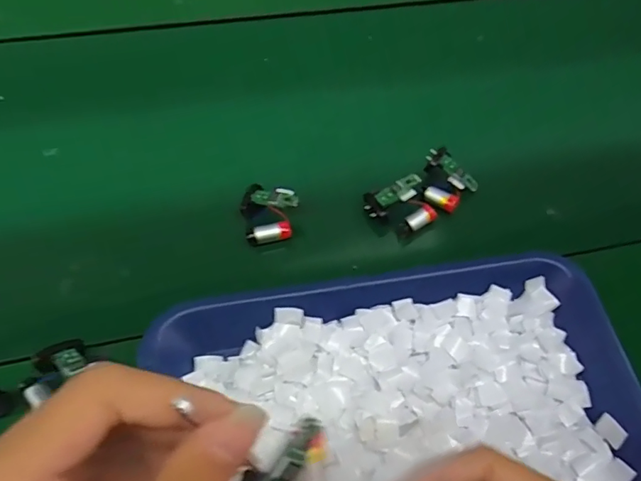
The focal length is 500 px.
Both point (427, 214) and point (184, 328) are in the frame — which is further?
point (427, 214)

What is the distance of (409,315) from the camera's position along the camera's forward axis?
1.275 feet

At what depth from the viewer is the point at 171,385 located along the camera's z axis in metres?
0.162

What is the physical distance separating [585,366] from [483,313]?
0.086 m

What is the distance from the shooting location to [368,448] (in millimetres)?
328

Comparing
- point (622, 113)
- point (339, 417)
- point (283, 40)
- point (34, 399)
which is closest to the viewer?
point (339, 417)

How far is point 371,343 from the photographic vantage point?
37.5 cm

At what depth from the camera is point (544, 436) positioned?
0.322 meters

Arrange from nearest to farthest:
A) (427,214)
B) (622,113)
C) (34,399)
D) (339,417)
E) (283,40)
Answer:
(339,417), (34,399), (427,214), (283,40), (622,113)

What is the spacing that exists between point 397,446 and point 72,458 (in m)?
0.234

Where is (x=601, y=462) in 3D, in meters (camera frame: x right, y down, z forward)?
(0.192, 0.152, 0.311)

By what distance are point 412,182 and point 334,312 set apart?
0.148 metres

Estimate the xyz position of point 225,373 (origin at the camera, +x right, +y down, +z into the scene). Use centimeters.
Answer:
(-6.7, 9.8, 37.7)

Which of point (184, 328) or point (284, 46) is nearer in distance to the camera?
point (184, 328)

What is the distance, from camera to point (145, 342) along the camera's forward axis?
1.230ft

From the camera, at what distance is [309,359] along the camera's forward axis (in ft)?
1.214

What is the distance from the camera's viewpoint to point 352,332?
38.3 cm

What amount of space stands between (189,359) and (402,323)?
0.527 ft

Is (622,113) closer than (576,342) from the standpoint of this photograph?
No

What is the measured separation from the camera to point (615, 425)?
0.316 metres

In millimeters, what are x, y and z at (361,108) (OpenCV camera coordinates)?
(50, -150, 588)

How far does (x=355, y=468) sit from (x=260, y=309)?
0.135 m

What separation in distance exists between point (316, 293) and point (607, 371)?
22.3 cm
